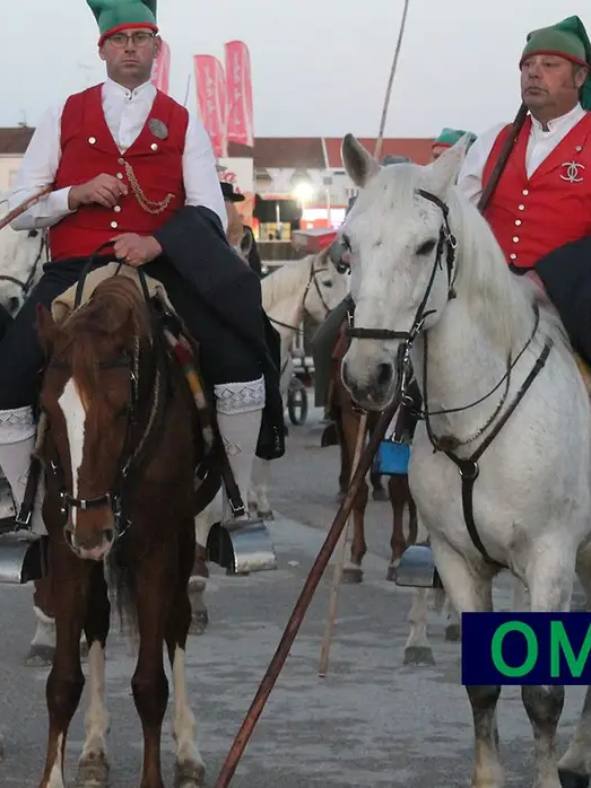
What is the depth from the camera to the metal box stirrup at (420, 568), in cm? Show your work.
Opposite edges: (393, 580), (440, 580)
Real size across the view ≈ 20.0 cm
Apparent size = 440 - 393 = 47 px
Focal length ≈ 1720 px
Depth = focal length * real size / apparent size = 1720 * 20.0 / 47 = 731.9 cm
